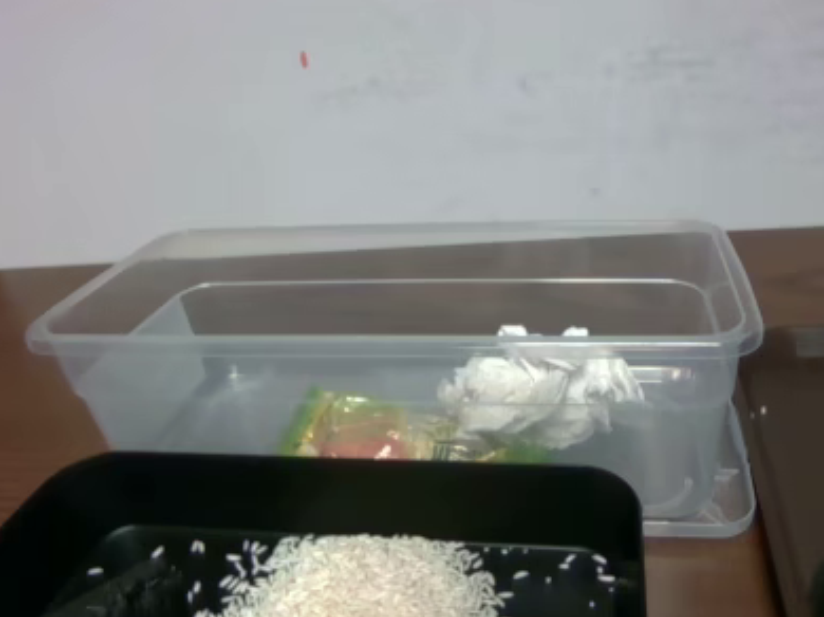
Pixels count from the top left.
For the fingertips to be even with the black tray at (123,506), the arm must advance 8 in.
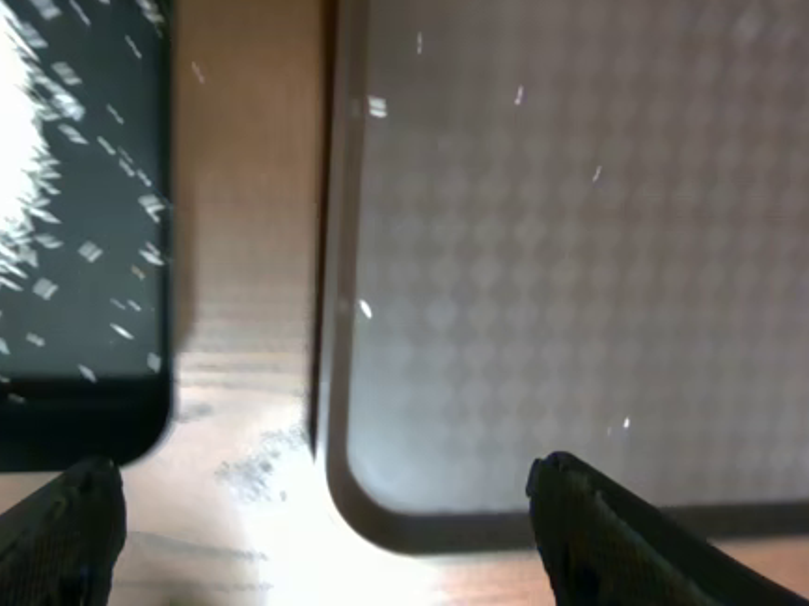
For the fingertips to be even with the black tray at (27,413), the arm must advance 5 in.
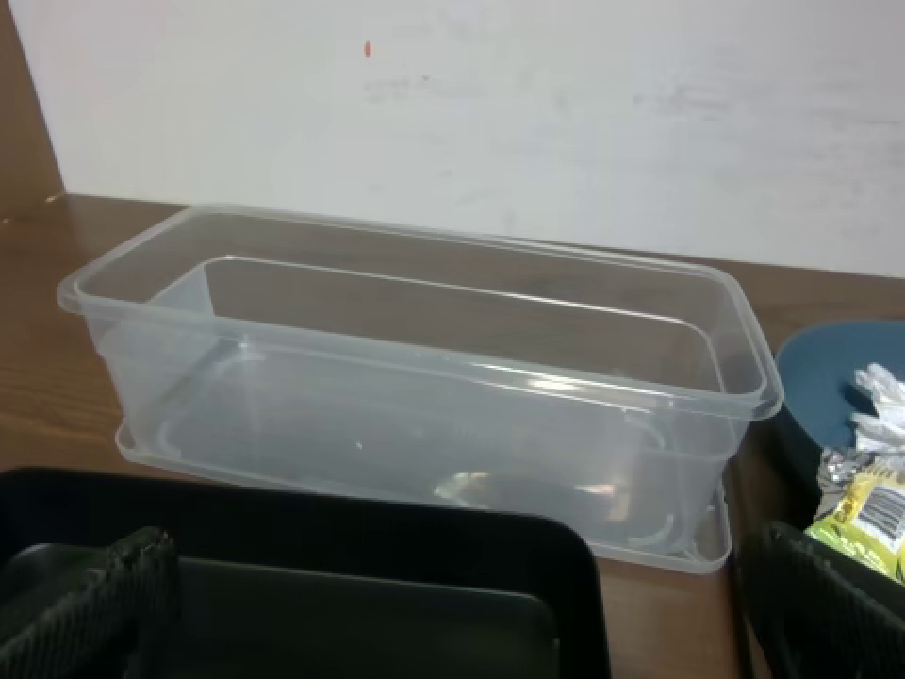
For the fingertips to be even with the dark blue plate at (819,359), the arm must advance 11 in.
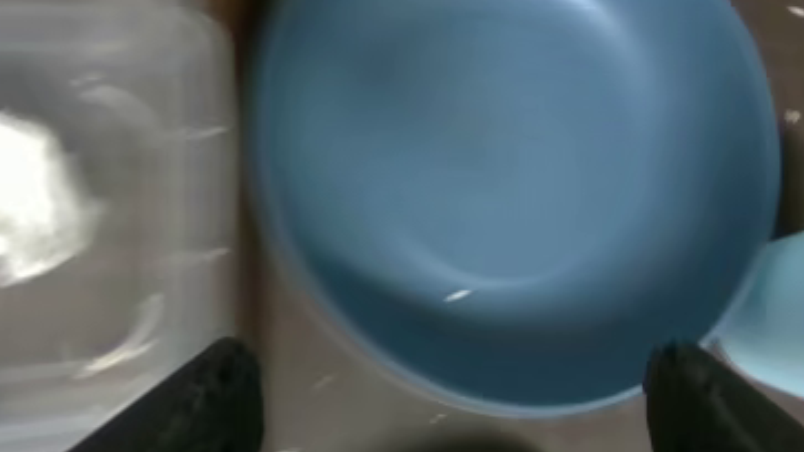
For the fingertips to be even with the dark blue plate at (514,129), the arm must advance 8 in.
